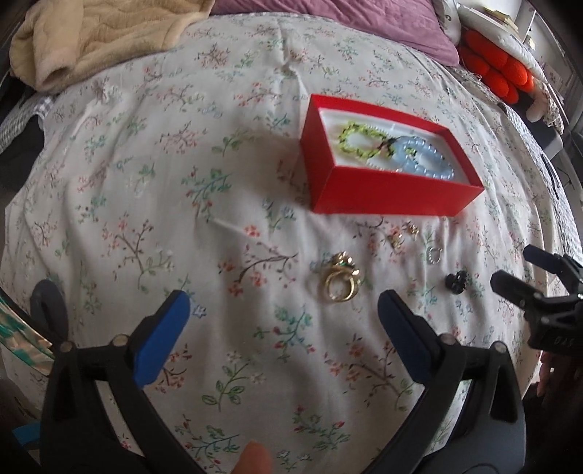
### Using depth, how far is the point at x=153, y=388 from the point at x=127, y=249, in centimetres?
Somewhere around 11.0 cm.

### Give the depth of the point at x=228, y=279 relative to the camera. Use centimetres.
It's 15.2 cm away.

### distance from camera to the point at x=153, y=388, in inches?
The depth is 4.3 in.

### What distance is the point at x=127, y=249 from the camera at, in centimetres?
Roughly 15.1 cm from the viewpoint.

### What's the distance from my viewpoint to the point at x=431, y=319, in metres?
Maybe 0.156 m.

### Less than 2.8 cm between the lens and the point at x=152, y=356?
nope

